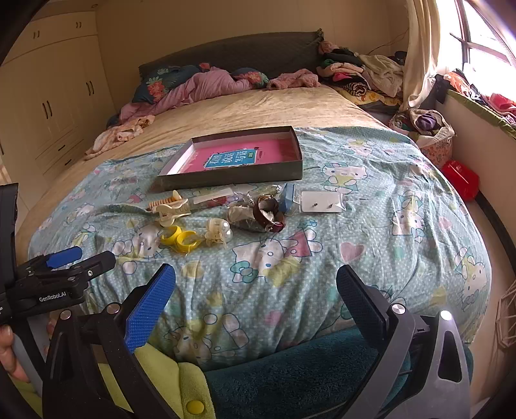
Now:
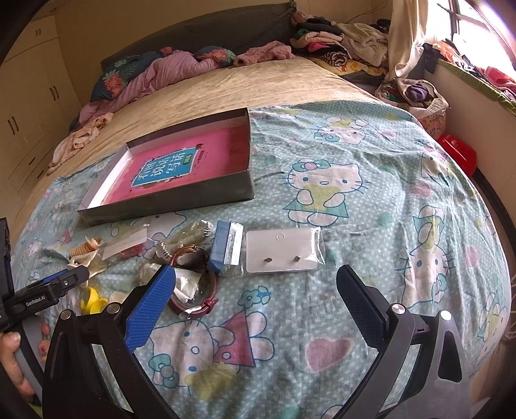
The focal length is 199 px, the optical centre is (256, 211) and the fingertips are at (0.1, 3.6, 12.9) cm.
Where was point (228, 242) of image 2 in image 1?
[294, 193]
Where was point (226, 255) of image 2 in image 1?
[293, 198]
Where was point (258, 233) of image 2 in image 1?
[308, 192]
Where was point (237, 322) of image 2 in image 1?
[299, 235]
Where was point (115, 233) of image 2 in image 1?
[197, 193]
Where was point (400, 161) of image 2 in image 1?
[394, 166]
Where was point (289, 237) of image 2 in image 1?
[326, 195]
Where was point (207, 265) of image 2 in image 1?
[279, 205]
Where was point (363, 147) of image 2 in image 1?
[370, 158]
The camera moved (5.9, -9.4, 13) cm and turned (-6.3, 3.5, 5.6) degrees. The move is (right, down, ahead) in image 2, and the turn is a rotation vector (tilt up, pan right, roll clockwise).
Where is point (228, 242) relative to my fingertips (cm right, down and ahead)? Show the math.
Match in image 1: (294, 193)
Lens distortion: small
With the camera's turn undone = (294, 193) rotated by (6.3, -3.5, -5.6) degrees = (279, 168)
Disparity in y = 168 - 242 = -74 px
Pixels from centre = 168 - 211 = -43 px
Depth = (focal length · move down - pixels from centre · move ahead) / disparity = (199 · (-9.4) - (-43) · 13) / (-74) = (-1870.6 - (-559)) / (-74) = -1311.6 / (-74) = 17.7 cm
Right of the camera = (x - centre x) · depth / focal length = (228 - 256) · 17.7 / 199 = -2.5 cm
Down from the camera = (y - centre y) · depth / focal length = (242 - 211) · 17.7 / 199 = 2.8 cm
Offset = (right, down, depth) - fingertips = (-2.5, 2.8, 17.7) - (0.1, 3.6, 12.9) = (-2.6, -0.8, 4.8) cm
Would the fingertips close on that exact spot? no
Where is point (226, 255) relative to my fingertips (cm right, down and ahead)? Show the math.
Match in image 1: (293, 198)
Lens distortion: small
With the camera's turn undone = (293, 198) rotated by (6.3, -3.5, -5.6) degrees = (278, 173)
Disparity in y = 173 - 255 = -82 px
Pixels from centre = 173 - 211 = -38 px
Depth = (focal length · move down - pixels from centre · move ahead) / disparity = (199 · (-9.4) - (-38) · 13) / (-82) = (-1870.6 - (-494)) / (-82) = -1376.6 / (-82) = 16.8 cm
Right of the camera = (x - centre x) · depth / focal length = (226 - 256) · 16.8 / 199 = -2.5 cm
Down from the camera = (y - centre y) · depth / focal length = (255 - 211) · 16.8 / 199 = 3.7 cm
Offset = (right, down, depth) - fingertips = (-2.5, 3.7, 16.8) - (0.1, 3.6, 12.9) = (-2.6, 0.1, 3.9) cm
Would the fingertips close on that exact spot? no
